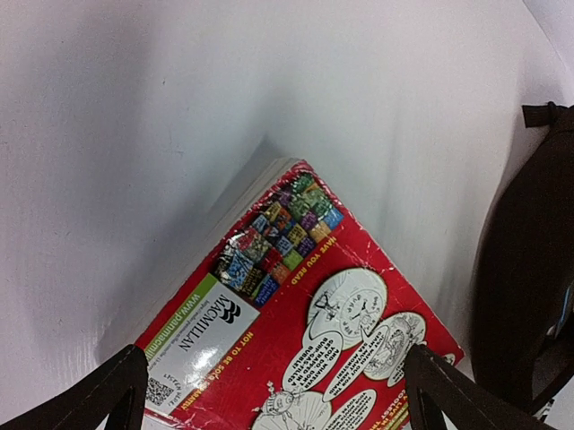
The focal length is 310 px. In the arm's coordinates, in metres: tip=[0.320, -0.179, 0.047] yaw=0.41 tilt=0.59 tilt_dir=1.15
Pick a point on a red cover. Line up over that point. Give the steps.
Red cover: at (304, 331)
Spot straight below the gripper: (249, 330)
Gap right in the image ≈ 0.026 m
Gap up in the image ≈ -0.006 m
Image right, in the arm's axes = (cos(yaw), sin(yaw)) = (cos(0.41), sin(0.41)) = (0.917, 0.399)
Image up, in the arm's axes = (-sin(yaw), cos(yaw)) = (-0.399, 0.917)
Move = gap right × image right + gap up × image up = 0.026 × (0.917, 0.399) + (-0.006) × (-0.399, 0.917) = (0.026, 0.005) m
New position = tip + move = (0.320, -0.179) + (0.026, 0.005) = (0.346, -0.174) m
Length of the move = √(0.026² + 0.005²) = 0.026 m
Already lined up (within 0.02 m)? 0.026 ≥ 0.02, so no
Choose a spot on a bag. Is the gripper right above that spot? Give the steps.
Bag: at (530, 269)
Spot straight below the gripper: (249, 330)
Gap right in the image ≈ 0.215 m
Gap up in the image ≈ -0.002 m
Image right, in the arm's axes = (cos(yaw), sin(yaw)) = (cos(0.41), sin(0.41)) = (0.917, 0.399)
Image up, in the arm's axes = (-sin(yaw), cos(yaw)) = (-0.399, 0.917)
Move = gap right × image right + gap up × image up = 0.215 × (0.917, 0.399) + (-0.002) × (-0.399, 0.917) = (0.198, 0.084) m
New position = tip + move = (0.320, -0.179) + (0.198, 0.084) = (0.518, -0.095) m
Length of the move = √(0.198² + 0.084²) = 0.215 m
Lined up (within 0.02 m)? 0.215 ≥ 0.02, so no
